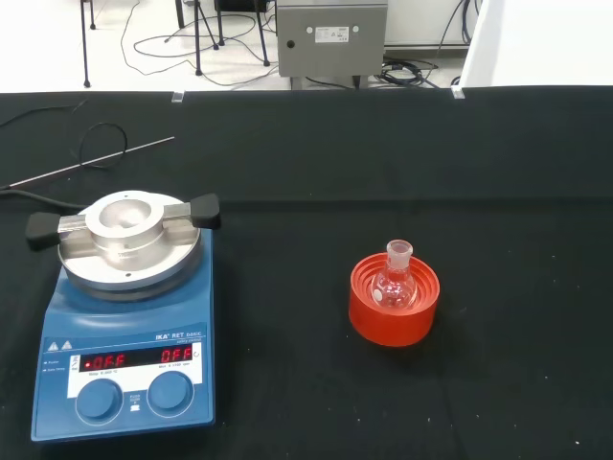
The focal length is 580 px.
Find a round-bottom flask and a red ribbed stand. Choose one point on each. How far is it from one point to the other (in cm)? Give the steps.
Round-bottom flask: at (395, 284), depth ≈ 61.3 cm
Red ribbed stand: at (393, 330), depth ≈ 60.5 cm
Difference in the image plane ≈ 4.7 cm
Depth difference = 61.3 - 60.5 = 0.8 cm
Straight-line distance = √(difference in the image plane² + depth difference²) = √(4.7² + 0.8²) = 4.8 cm
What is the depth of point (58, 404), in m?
0.524
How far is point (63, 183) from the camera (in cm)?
83.5
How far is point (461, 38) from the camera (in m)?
2.738
